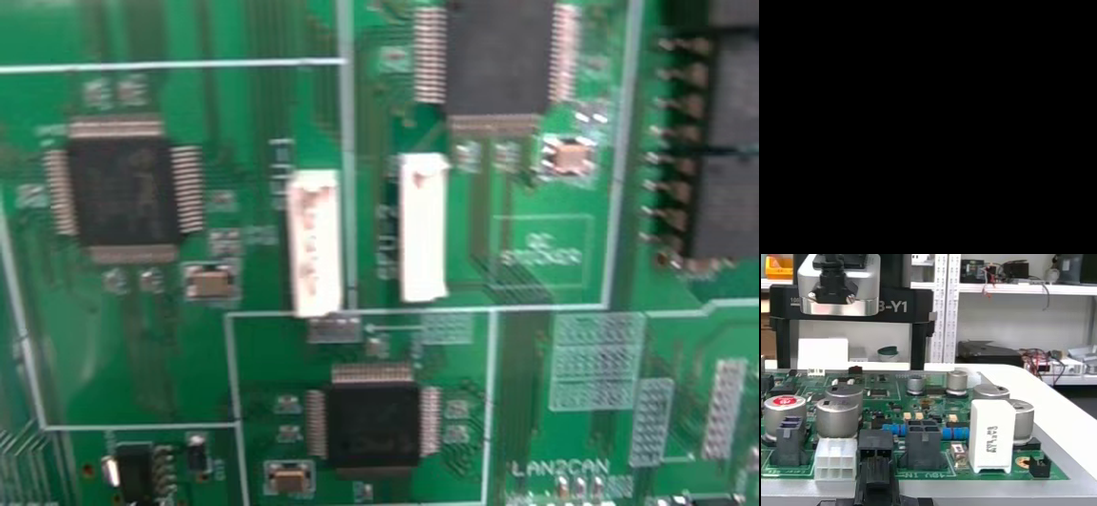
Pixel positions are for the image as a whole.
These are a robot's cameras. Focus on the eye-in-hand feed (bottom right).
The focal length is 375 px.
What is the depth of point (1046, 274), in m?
2.877
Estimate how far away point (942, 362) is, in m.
2.598
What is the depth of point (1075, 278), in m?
2.620
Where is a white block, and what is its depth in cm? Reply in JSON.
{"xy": [992, 434], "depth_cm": 15.3}
